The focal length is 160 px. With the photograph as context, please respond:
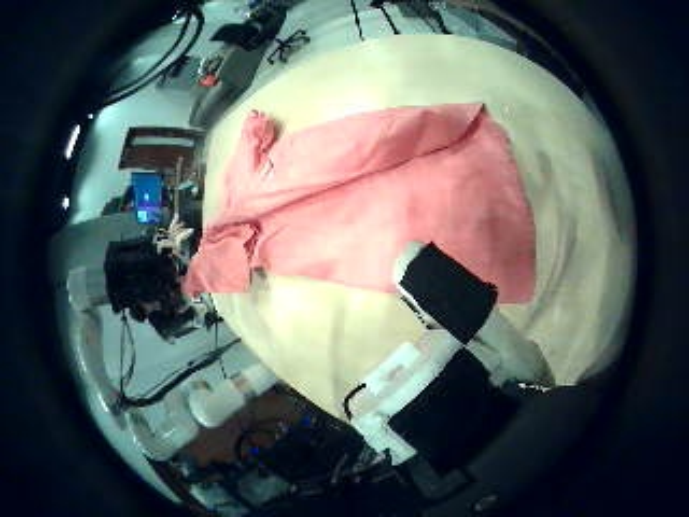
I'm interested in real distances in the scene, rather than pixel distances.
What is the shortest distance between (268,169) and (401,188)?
0.225 m

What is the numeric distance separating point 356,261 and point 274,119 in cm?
30.8

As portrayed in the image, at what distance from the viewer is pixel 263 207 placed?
19.5 cm

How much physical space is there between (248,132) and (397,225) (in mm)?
285

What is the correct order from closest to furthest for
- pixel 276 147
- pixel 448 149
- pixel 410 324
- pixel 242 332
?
1. pixel 448 149
2. pixel 410 324
3. pixel 276 147
4. pixel 242 332

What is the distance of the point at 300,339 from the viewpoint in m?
0.286

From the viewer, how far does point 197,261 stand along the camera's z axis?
9.52 inches

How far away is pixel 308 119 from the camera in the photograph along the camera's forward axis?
0.201m

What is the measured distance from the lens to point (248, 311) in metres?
0.391

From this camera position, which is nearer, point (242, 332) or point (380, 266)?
point (380, 266)

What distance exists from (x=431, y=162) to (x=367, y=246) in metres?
0.107

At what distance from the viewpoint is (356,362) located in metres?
0.223

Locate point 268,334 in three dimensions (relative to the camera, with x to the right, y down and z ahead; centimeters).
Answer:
(-17.5, 20.0, 35.5)

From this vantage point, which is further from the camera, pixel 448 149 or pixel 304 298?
pixel 304 298

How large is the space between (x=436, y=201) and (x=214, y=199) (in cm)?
59.7

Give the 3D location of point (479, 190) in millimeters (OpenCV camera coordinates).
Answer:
(118, -53, 103)

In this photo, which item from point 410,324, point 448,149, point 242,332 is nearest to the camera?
point 448,149

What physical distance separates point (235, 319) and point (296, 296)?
1.216 ft

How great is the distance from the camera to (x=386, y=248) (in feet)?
0.540

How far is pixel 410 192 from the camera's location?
14.0 centimetres

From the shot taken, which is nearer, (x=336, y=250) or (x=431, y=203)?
(x=431, y=203)

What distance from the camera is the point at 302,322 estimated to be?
0.272m

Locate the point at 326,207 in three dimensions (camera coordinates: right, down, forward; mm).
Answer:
(-15, -54, 187)
